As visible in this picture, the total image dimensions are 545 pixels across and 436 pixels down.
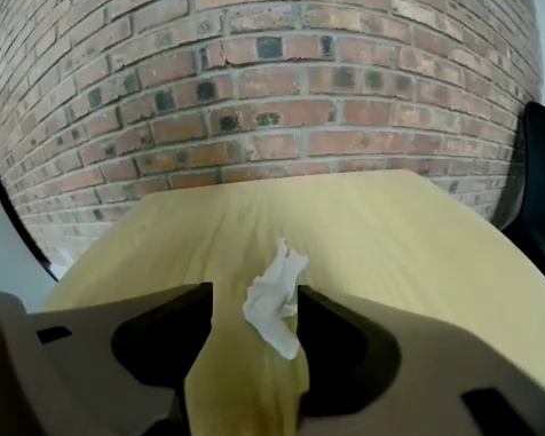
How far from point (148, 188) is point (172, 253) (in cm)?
26.0

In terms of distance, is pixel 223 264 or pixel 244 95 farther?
pixel 244 95

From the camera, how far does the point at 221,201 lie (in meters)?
0.281

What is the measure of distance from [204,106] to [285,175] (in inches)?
8.20

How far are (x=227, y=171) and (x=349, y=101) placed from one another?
10.91 inches

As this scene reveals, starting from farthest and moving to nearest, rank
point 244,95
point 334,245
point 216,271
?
point 244,95 → point 334,245 → point 216,271

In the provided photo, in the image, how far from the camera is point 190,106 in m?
0.255

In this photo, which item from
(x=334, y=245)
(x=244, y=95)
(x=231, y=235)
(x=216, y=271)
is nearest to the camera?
(x=216, y=271)

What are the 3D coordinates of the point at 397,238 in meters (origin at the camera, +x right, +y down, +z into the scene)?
(0.146, 0.026, 0.182)

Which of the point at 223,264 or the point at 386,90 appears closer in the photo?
the point at 223,264

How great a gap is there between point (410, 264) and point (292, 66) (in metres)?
0.330

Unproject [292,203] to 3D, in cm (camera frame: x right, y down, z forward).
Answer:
(3.1, -2.2, 26.2)

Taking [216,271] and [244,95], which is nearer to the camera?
[216,271]

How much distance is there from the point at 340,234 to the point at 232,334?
151mm

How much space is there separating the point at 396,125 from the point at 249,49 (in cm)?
32.7

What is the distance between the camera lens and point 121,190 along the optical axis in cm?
33.9

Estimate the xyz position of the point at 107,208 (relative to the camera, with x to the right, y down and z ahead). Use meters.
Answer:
(-0.467, -0.015, 0.366)

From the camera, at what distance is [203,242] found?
0.200 m

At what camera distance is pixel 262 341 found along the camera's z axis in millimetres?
109

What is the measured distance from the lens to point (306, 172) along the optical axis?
1.147ft

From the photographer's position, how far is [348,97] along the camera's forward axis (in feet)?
0.873

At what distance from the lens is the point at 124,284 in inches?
5.70

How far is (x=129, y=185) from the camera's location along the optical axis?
334 millimetres
